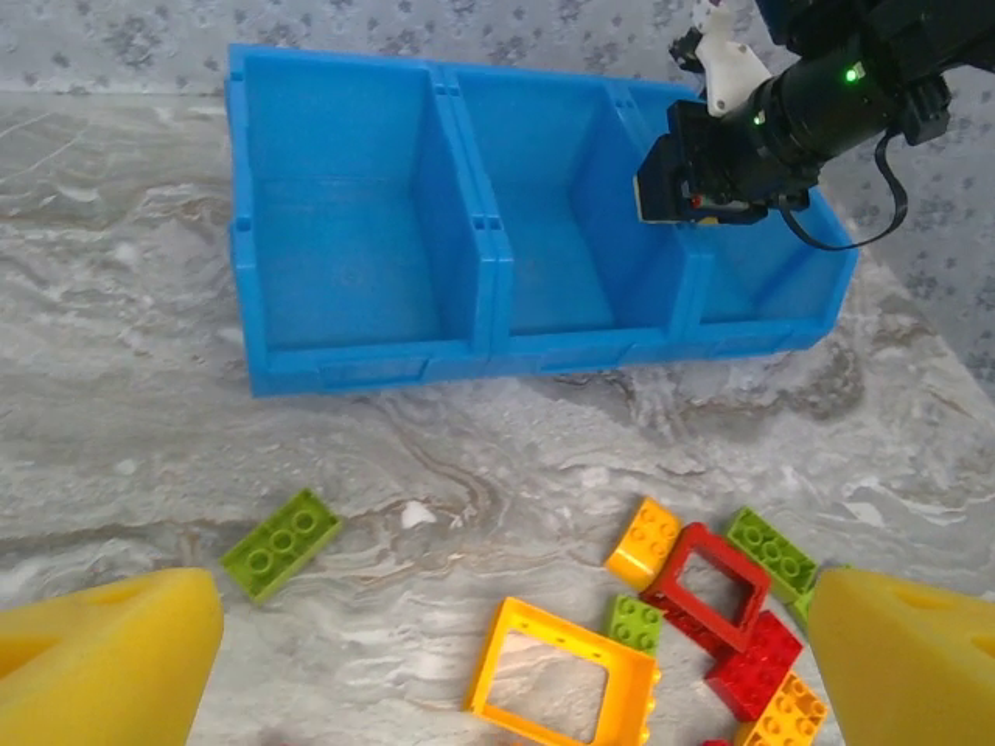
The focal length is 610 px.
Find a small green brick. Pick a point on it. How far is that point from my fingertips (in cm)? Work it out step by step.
Where the fingertips would meet: pixel (513, 603), depth ≈ 9.3 cm
Small green brick: pixel (282, 544), depth ≈ 35.5 cm
Forward = object depth − fingertip depth = 35.5 − 9.3 = 26.2 cm
Right of the fingertips ≈ -13.1 cm
Down from the fingertips ≈ 6.5 cm
Total distance = √(forward² + right² + down²) = √(26.2² + (-13.1)² + 6.5²) = 30.0 cm
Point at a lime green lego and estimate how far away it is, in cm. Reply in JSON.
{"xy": [789, 568], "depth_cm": 43.1}
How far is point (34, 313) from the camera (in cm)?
40.5
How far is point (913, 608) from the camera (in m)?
0.07
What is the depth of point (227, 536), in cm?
36.4
